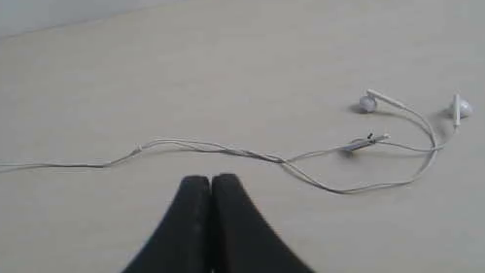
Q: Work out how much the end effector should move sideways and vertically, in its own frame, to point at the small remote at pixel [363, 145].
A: Right: 0.130 m, down: 0.111 m.
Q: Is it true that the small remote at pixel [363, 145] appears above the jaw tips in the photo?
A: Yes.
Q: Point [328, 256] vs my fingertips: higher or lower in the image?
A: Lower.
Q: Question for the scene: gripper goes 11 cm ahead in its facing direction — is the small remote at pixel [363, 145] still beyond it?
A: Yes.
